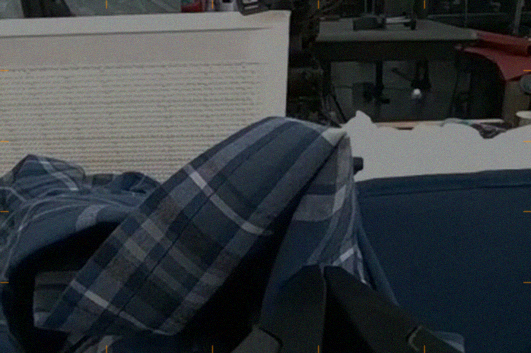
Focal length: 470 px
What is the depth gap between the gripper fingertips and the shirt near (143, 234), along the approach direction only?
1.0 cm

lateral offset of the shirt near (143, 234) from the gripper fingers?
left 4.3 cm

